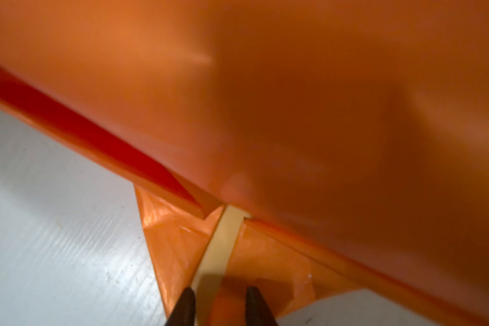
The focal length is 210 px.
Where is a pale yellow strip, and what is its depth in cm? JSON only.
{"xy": [219, 242], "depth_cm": 10.0}
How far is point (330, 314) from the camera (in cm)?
9.5
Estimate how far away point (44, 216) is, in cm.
10.9
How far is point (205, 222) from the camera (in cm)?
10.1
